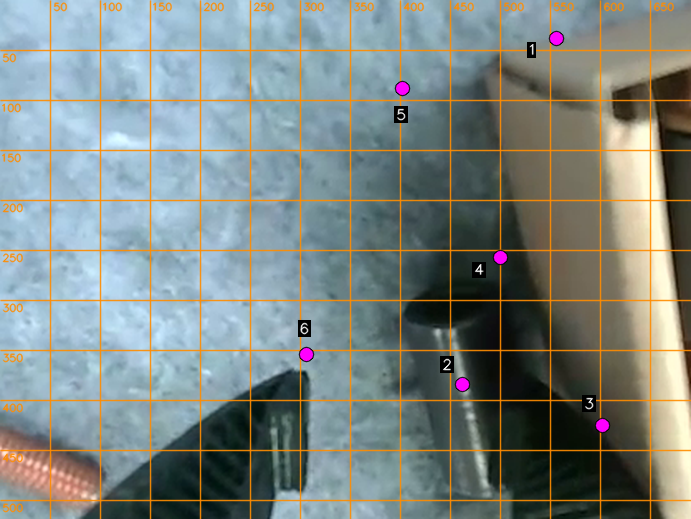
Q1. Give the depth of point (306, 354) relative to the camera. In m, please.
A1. 0.12m.

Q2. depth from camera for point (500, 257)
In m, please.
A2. 0.12m.

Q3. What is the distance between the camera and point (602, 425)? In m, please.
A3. 0.10m.

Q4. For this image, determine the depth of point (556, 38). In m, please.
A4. 0.10m.

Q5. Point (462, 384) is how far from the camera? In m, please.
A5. 0.11m.

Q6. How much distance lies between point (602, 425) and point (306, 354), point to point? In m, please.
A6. 0.05m.

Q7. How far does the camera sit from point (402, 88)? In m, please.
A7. 0.11m.

